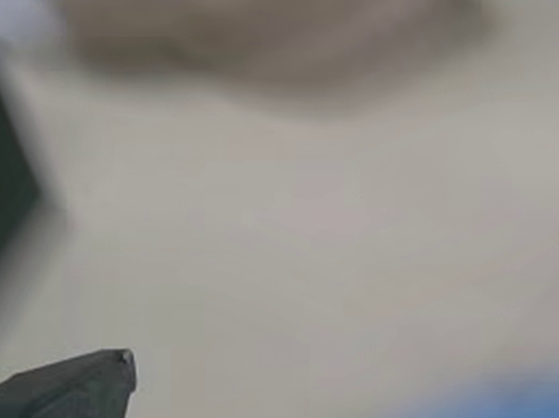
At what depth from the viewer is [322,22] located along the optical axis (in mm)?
425

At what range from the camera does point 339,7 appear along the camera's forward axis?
1.408 ft

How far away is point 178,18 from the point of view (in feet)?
1.442

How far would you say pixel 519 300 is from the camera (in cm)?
25.3

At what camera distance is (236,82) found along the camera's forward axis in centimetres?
40.2
